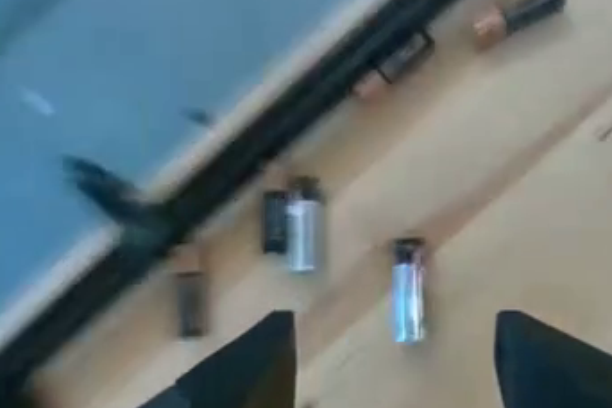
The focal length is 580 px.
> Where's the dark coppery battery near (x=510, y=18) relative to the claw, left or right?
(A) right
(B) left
(A)
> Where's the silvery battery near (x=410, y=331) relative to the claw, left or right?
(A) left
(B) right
(B)
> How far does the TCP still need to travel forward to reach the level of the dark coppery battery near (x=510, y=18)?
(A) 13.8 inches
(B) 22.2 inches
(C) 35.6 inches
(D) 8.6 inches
(D)
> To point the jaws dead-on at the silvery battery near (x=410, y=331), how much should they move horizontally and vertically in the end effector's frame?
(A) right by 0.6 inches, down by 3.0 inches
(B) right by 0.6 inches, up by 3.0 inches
(A)
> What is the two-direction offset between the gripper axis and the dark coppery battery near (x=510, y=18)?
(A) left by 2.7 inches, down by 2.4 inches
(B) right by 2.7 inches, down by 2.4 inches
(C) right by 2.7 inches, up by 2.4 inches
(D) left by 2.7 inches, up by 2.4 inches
(C)
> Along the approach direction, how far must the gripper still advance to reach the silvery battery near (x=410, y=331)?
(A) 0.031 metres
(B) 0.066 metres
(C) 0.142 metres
(C)
